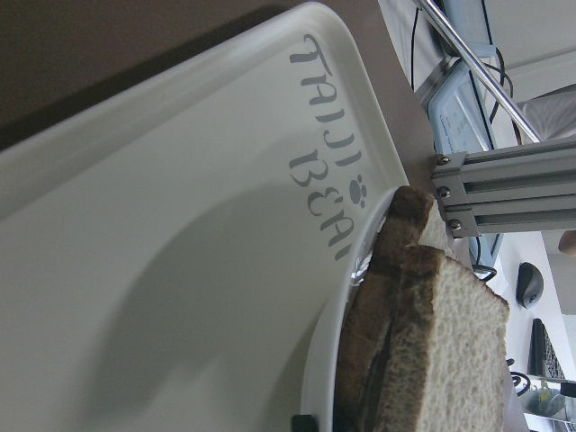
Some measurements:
Can you see whether point (x=366, y=203) or the bread @ (x=449, y=352) is farther from the camera? Point (x=366, y=203).
Can you see whether point (x=264, y=249) or point (x=113, y=286) is farther from the camera? Point (x=264, y=249).
Can you see whether point (x=168, y=300) or point (x=544, y=212) is farther from the camera? Point (x=544, y=212).
Please report the distance between the lens and point (x=113, y=415). Roughly is fine. 14 cm.
Please estimate how far the bread @ (x=449, y=352) lies from point (x=113, y=415). Roughly is fine. 11 cm.
Estimate how far from the lens point (x=109, y=372) is. Roughly is fine. 14 cm.
